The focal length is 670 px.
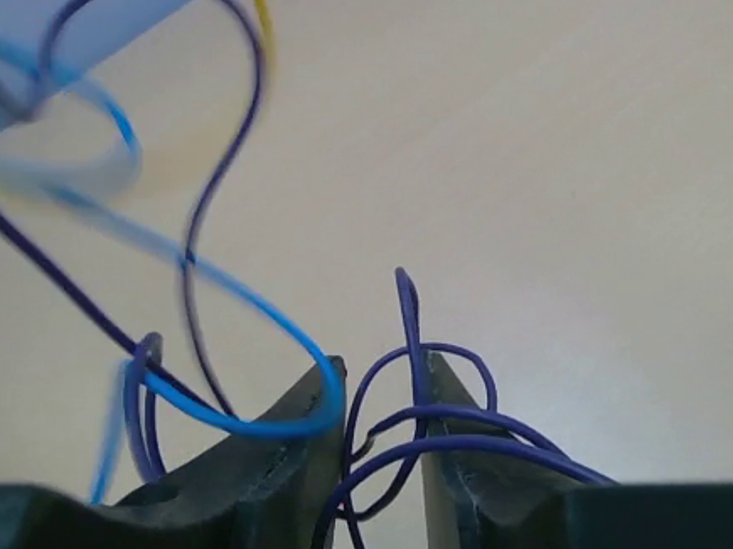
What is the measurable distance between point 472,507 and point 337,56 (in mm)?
364

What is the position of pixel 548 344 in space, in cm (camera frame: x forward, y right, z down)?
(23.1, 6.4, 2.5)

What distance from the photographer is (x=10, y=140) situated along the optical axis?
51.3cm

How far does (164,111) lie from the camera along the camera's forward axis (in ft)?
1.450

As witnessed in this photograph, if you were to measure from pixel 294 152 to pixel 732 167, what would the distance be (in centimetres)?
21.2

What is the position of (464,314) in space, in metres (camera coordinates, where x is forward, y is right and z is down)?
(0.253, 0.037, 0.015)

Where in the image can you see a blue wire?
(278,428)

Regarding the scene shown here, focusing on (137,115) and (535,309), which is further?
(137,115)

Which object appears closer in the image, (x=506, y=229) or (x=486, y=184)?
(x=506, y=229)

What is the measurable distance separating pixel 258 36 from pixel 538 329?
1.020 feet

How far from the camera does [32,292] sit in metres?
0.380

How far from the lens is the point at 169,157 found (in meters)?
0.406

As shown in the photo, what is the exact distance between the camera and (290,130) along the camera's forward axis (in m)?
0.371

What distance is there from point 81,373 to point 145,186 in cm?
12.4

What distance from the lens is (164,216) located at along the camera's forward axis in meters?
0.371

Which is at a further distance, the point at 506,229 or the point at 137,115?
the point at 137,115

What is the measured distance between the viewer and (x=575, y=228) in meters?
0.255

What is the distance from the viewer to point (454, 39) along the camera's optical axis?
36.1cm
